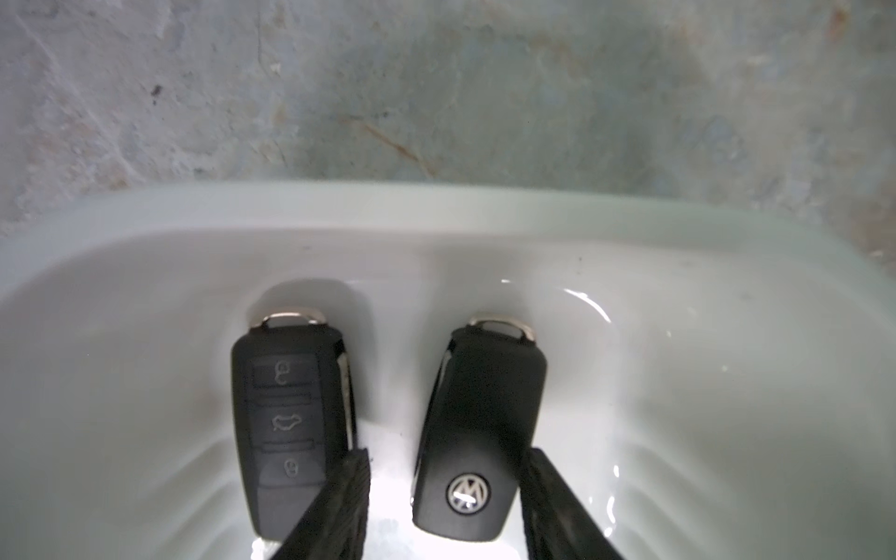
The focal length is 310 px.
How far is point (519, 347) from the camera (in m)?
0.095
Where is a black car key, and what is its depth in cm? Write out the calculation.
Location: (294, 405)
Endpoints: (235, 429), (354, 418)
Size in the image = sqrt((354 - 235)**2 + (429 - 418)**2) = 120 px
Physical size ~ 3.5 cm
Distance = focal length * physical size / size in the image = 310 * 3.5 / 120 = 9.0 cm
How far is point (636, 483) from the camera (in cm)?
11.6
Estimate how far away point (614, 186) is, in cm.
10.7
